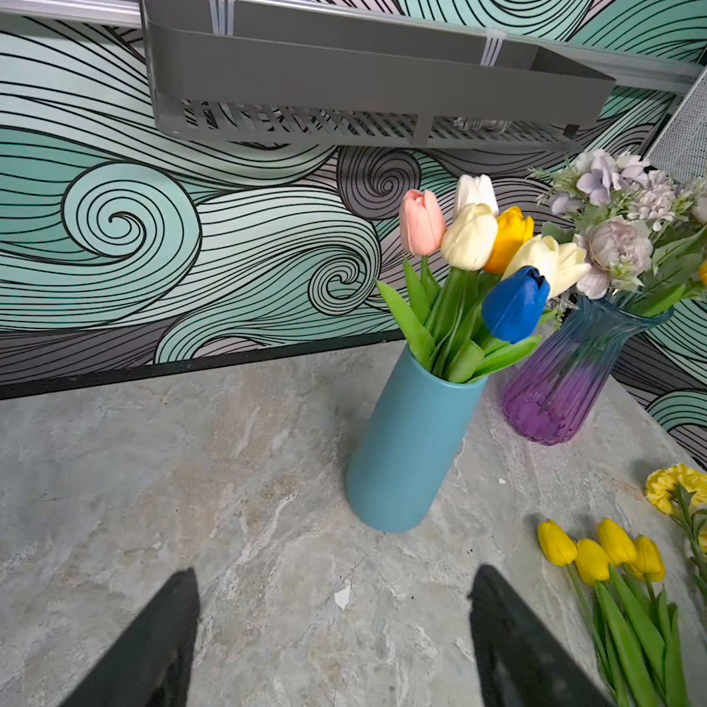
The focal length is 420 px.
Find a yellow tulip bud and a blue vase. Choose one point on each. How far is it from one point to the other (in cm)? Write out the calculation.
Yellow tulip bud: at (556, 543), depth ≈ 46.3 cm
Blue vase: at (423, 413), depth ≈ 34.3 cm
Gap across the image ≈ 23.1 cm
Depth gap = 46.3 − 34.3 = 12.0 cm
Total distance = √(gap across the image² + depth gap²) = √(23.1² + 12.0²) = 26.0 cm
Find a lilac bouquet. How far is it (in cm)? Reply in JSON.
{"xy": [674, 240], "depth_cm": 43.5}
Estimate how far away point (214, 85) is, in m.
0.272
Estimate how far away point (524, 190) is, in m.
0.643
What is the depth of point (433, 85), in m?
0.320
